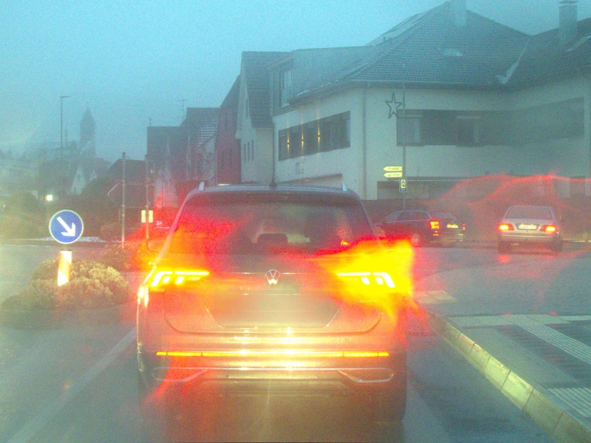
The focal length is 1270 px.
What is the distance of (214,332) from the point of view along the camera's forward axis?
304 inches

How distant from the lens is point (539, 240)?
36.1m

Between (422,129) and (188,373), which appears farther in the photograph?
(422,129)

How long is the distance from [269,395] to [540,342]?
16.8 feet

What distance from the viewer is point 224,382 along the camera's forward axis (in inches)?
301

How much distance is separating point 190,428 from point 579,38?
54199 mm

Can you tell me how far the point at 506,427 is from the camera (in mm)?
8642

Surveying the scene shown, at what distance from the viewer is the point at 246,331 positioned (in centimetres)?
772

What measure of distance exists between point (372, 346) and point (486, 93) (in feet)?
179

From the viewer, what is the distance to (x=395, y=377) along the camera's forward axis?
772 centimetres

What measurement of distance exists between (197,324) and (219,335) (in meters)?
0.15

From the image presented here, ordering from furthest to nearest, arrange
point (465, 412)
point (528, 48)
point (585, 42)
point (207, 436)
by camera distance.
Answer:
point (528, 48) > point (585, 42) > point (465, 412) > point (207, 436)

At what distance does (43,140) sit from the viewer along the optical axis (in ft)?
50.8

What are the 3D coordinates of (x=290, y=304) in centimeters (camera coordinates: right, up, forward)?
(-3, -51, 776)

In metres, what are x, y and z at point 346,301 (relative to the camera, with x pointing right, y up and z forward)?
(0.31, -0.49, 7.79)

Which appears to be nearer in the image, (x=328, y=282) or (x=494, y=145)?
(x=328, y=282)

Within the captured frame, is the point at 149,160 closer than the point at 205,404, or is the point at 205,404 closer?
the point at 205,404

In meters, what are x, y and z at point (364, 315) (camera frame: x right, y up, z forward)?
(0.42, -0.57, 7.74)

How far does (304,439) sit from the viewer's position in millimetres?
7835

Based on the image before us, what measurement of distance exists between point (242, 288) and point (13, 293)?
30.0ft

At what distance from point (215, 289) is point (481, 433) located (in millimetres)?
2006

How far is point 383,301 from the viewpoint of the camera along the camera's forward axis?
25.5 feet

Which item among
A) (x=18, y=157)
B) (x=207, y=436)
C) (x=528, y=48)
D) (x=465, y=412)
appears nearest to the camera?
(x=207, y=436)
